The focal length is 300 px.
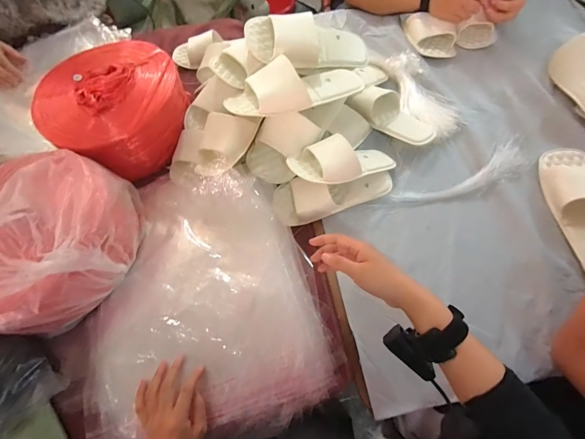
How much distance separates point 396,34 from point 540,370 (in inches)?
30.75

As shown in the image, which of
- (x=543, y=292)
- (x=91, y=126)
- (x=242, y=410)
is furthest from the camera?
(x=91, y=126)

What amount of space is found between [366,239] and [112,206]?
42.5 cm

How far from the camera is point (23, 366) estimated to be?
1.473ft

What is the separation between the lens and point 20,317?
0.411m

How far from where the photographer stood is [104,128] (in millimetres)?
549

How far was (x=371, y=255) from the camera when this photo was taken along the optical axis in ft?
1.267

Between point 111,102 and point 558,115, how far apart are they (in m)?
0.885

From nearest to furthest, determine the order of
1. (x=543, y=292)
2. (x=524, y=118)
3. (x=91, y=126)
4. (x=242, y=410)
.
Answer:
(x=242, y=410)
(x=543, y=292)
(x=91, y=126)
(x=524, y=118)

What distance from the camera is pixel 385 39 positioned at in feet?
2.556

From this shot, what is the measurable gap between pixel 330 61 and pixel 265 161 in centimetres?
24.5

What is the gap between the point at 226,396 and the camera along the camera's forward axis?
0.453m

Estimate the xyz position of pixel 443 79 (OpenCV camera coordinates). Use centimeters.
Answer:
(35.2, -32.6, 70.7)

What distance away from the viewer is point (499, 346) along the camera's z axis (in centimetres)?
48.1

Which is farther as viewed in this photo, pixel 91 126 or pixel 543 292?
pixel 91 126

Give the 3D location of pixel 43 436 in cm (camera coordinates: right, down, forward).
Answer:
(-34.7, 30.2, 42.2)

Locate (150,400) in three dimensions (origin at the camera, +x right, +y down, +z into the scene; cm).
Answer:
(-20.1, 25.7, 43.0)

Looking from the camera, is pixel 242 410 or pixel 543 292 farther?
pixel 543 292

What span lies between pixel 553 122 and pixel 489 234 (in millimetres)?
304

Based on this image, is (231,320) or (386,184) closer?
(231,320)

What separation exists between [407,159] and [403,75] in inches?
8.71

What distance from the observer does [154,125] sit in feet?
1.877

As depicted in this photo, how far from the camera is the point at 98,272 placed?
0.449 m
